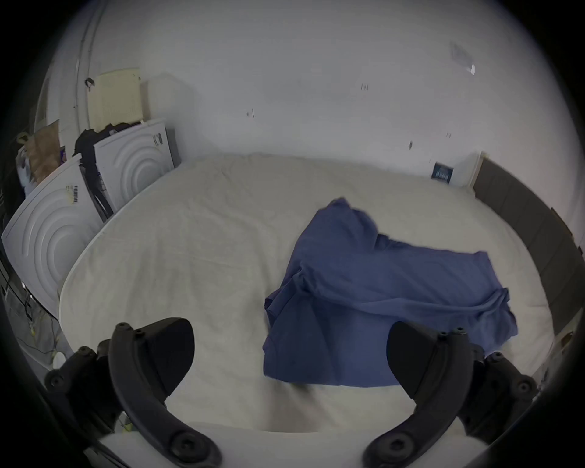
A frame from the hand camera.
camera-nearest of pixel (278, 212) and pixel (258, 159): pixel (278, 212)
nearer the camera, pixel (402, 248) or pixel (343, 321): pixel (343, 321)
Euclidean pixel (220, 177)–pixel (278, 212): 0.37m
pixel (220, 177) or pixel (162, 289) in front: pixel (162, 289)
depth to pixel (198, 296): 0.27m
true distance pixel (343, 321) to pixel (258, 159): 0.83m
